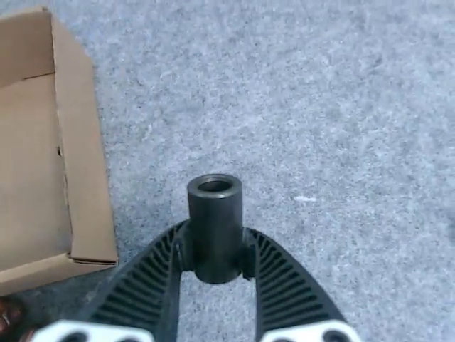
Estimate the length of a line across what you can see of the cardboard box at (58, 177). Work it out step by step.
True span ≈ 14.9 cm
Opposite edges: (58, 21), (58, 280)
Apparent span = 280 − 21 = 259 px
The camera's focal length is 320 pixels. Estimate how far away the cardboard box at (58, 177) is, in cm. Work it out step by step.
Distance from the camera = focal length × true span / apparent span = 320 × 14.9 / 259 = 18.4 cm
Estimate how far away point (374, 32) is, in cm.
22.3
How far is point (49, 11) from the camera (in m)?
0.19
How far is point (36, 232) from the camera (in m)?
0.20
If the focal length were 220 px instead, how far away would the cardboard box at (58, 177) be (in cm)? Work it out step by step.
Distance from the camera = focal length × true span / apparent span = 220 × 14.9 / 259 = 12.7 cm
